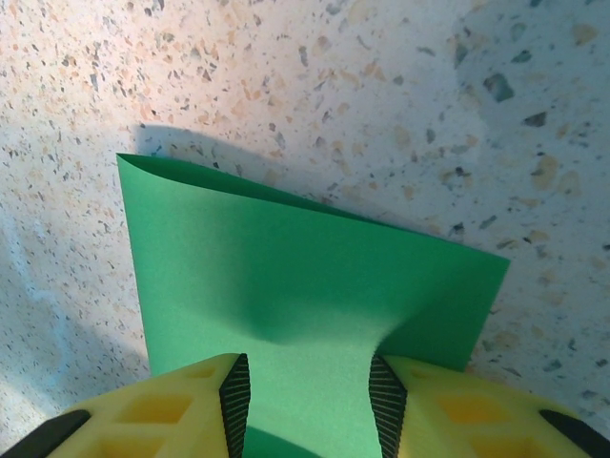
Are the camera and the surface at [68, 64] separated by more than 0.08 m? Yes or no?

yes

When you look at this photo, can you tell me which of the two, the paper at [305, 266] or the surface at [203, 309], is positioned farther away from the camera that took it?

The farther one is the surface at [203, 309].

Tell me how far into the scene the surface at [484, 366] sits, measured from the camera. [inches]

Approximately 3.1 in.

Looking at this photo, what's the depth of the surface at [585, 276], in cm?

Somewhere near 6.3 cm.

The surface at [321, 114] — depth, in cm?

I'd say 7.5 cm.

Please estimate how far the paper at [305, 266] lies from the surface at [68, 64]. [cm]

Best guess: 8.9 cm.

